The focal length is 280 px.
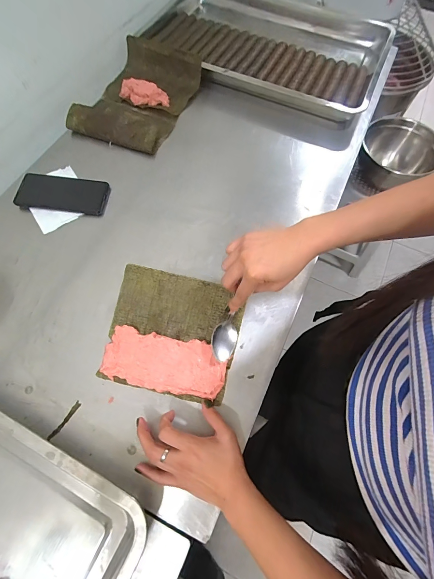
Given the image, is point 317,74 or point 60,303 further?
point 317,74

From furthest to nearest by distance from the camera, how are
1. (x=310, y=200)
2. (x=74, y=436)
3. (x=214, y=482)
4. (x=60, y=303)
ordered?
(x=310, y=200) > (x=60, y=303) > (x=74, y=436) > (x=214, y=482)

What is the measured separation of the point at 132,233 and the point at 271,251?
1.014 feet

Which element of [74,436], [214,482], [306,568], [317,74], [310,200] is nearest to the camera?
[306,568]

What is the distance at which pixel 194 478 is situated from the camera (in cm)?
34.5

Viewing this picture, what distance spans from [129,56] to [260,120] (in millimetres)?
372

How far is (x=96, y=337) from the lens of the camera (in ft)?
1.458

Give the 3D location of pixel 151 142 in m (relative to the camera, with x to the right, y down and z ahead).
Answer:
(-0.141, -0.317, 0.606)

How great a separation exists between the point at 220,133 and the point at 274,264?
44.5cm

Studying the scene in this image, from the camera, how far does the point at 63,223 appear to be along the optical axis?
0.530m

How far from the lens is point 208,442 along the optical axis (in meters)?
0.353

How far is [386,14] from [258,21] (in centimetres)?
44.1

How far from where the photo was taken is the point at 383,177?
3.055ft

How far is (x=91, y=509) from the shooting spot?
35.7cm

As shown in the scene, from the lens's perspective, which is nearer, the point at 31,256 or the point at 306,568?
the point at 306,568

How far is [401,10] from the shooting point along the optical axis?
0.900 m

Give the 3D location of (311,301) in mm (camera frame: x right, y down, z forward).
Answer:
(461, 57, 1366)

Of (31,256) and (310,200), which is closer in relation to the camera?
(31,256)

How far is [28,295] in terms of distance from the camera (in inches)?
18.75

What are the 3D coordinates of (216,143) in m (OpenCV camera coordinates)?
(-0.001, -0.322, 0.622)

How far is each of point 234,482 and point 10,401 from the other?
333 mm

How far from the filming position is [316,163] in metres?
0.602

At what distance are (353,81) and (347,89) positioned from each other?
0.085ft
